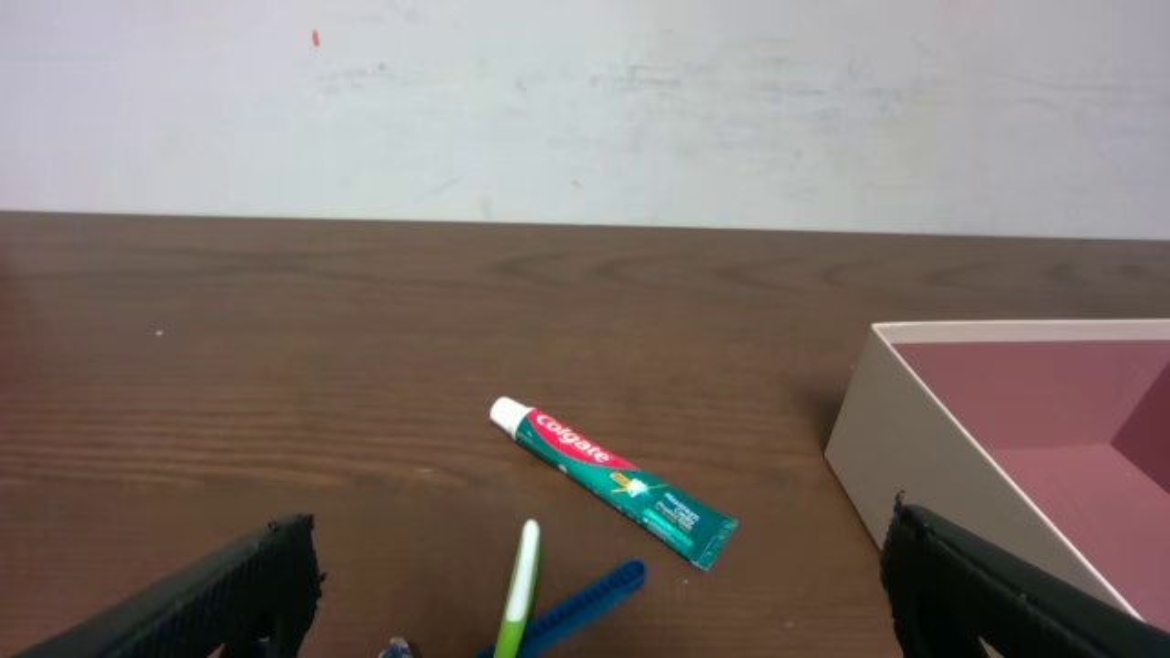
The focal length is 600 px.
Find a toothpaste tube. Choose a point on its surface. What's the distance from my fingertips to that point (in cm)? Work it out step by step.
Where the fingertips would meet: pixel (583, 540), depth: about 9.5 cm
Toothpaste tube: pixel (613, 483), depth: about 29.9 cm
Forward = object depth - fingertip depth = 29.9 - 9.5 = 20.4 cm
Right of the fingertips: about 1.3 cm
Down from the fingertips: about 4.3 cm
Total distance = sqrt(forward^2 + right^2 + down^2) = sqrt(20.4^2 + 1.3^2 + 4.3^2) = 20.9 cm
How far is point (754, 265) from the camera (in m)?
0.550
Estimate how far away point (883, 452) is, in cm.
29.4
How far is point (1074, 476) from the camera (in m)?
0.337
